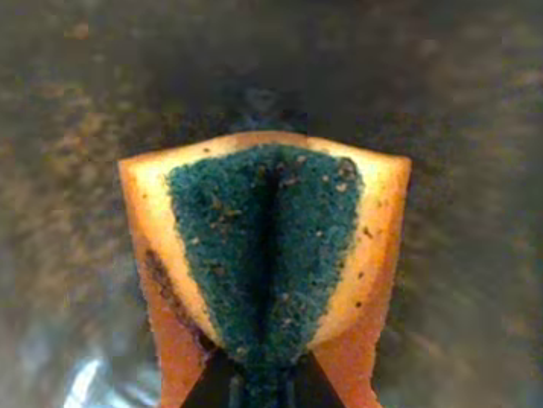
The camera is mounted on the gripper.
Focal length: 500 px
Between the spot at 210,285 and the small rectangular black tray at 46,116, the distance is 3.1 inches.
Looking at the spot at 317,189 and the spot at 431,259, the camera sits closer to the spot at 317,189.
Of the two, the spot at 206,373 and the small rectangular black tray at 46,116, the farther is the small rectangular black tray at 46,116.
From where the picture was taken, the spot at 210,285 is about 3.3 inches away.
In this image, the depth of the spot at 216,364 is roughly 3.2 inches.
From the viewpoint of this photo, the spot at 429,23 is 5.1 inches away.
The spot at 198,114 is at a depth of 5.1 inches.
